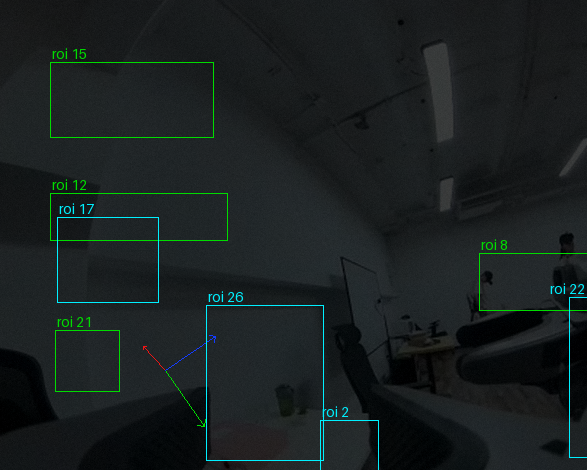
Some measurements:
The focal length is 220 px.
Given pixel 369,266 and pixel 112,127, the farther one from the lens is pixel 369,266.
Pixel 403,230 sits five hundred nineteen centimetres from the camera.
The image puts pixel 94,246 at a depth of fifty-five centimetres.
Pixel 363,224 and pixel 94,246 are three hundred seventy-four centimetres apart.
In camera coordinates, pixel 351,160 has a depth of two hundred eighty-four centimetres.
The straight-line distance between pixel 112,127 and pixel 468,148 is four hundred twenty-seven centimetres.
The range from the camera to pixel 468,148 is two hundred ninety-nine centimetres.
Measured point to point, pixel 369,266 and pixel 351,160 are one hundred fifty-five centimetres apart.
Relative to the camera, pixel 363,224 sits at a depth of three hundred eighty centimetres.
